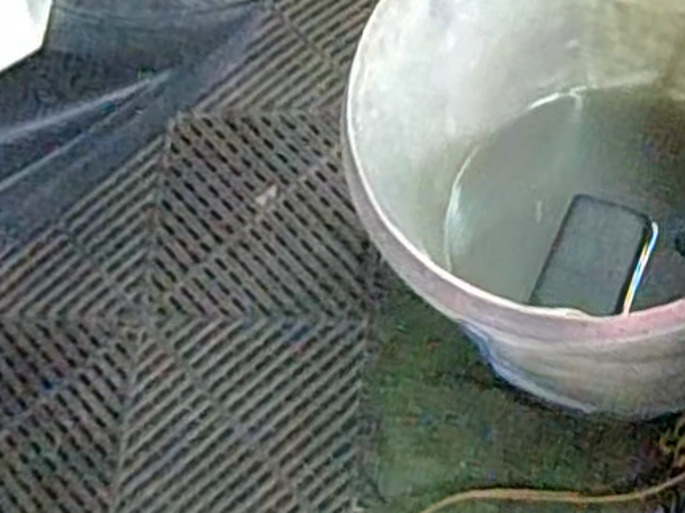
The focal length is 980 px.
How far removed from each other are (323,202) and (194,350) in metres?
0.171

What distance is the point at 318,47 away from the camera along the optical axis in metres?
0.969

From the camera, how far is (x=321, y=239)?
35.51 inches

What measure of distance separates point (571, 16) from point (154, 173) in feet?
1.409

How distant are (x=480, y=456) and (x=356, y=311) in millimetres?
170

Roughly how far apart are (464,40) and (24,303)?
0.482 meters

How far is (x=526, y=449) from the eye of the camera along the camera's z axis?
31.31 inches

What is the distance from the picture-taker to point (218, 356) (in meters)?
0.885

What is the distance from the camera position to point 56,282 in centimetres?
95.1

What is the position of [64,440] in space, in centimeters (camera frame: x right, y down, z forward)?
(-22.8, 15.9, 89.6)

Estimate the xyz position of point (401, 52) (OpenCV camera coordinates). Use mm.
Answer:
(42, -133, 657)

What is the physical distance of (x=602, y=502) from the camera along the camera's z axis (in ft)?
2.511

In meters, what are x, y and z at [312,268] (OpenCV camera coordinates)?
(-0.022, 0.012, 0.897)

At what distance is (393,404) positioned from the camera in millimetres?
836

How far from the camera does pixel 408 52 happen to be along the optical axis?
66.2 cm

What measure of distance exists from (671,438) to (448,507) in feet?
0.635

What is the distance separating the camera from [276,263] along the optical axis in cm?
90.5
